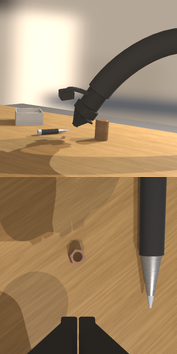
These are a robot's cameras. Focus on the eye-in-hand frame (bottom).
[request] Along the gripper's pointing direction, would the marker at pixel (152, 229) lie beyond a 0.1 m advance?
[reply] No.
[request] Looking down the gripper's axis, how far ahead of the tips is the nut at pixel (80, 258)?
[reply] Counting only the direction the gripper points, the nut at pixel (80, 258) is ahead of the jaw tips by 5.2 cm.
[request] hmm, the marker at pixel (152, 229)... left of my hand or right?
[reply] Horizontally, the marker at pixel (152, 229) is offset from the gripper to the right.
